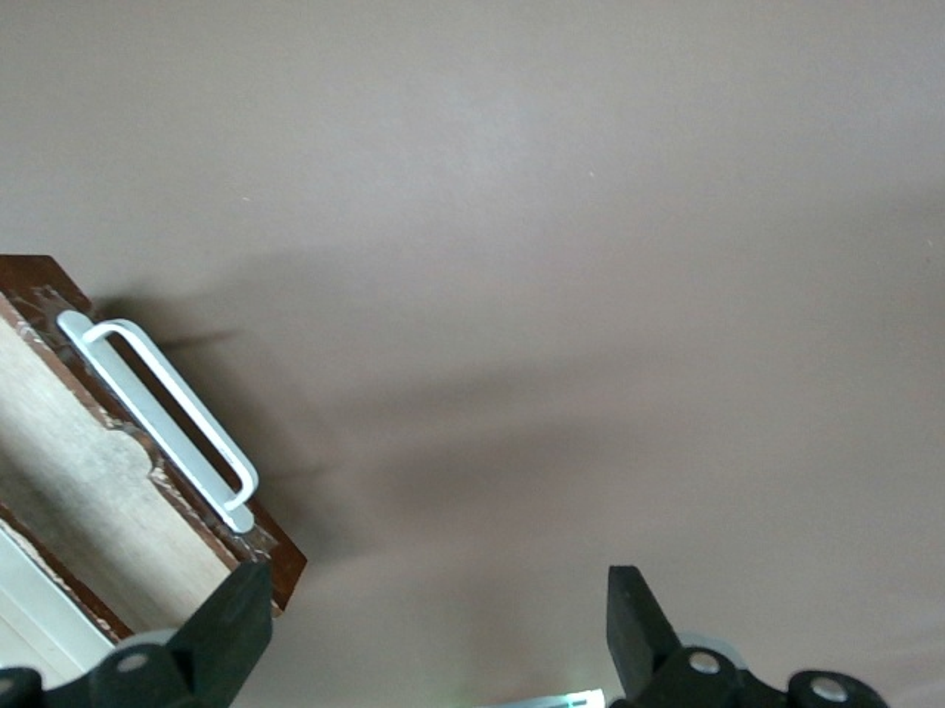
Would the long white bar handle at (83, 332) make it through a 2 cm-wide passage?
no
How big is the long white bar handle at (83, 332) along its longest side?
I'd say 16.9 cm.
